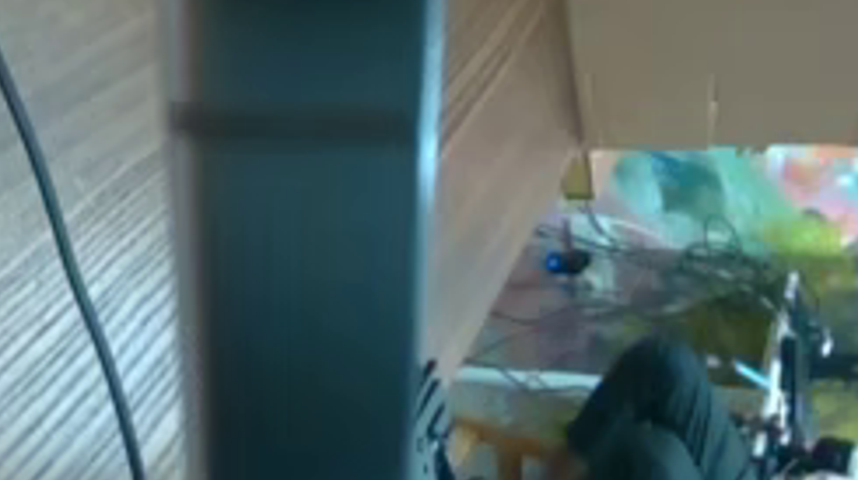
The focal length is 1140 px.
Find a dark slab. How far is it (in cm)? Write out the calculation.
Pixel: (313, 68)
Edges: (180, 201), (429, 201)
Size in the image = 429 - 180 = 249 px
Real size ≈ 1.1 cm
Depth = focal length * real size / size in the image = 1140 * 1.1 / 249 = 5.0 cm
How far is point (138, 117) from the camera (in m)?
0.439
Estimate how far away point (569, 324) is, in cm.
245.7
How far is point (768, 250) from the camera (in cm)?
236.0
